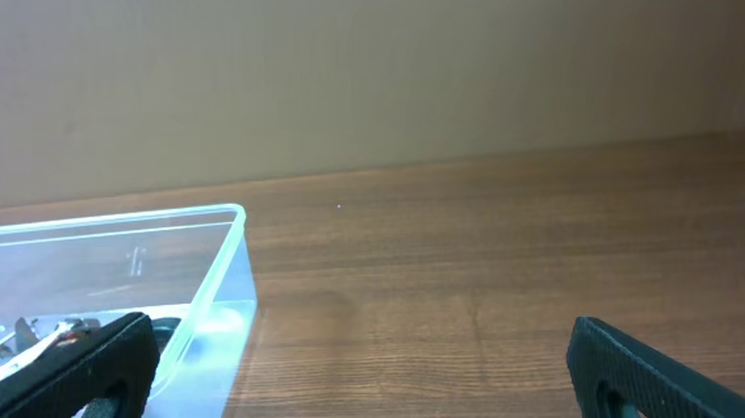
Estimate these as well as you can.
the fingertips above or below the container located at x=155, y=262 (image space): Below
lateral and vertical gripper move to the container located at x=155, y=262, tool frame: Left 0.18 meters, then down 0.15 meters
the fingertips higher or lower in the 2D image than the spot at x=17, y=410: Higher
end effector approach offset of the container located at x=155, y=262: 0.24 meters
